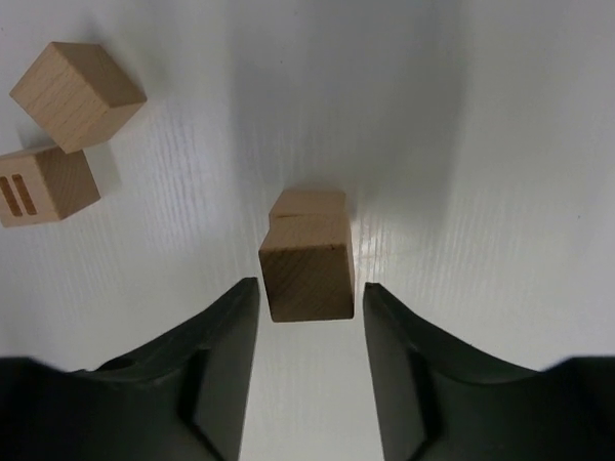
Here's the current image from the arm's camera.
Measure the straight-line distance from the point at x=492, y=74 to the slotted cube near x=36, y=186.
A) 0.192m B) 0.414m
A
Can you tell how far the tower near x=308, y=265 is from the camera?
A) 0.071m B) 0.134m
B
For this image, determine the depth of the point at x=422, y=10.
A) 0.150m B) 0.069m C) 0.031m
A
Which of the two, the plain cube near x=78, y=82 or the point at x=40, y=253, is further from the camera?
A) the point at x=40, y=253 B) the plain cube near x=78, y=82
A
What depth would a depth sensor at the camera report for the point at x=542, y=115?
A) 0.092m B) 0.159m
B
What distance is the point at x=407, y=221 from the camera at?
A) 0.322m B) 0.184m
B
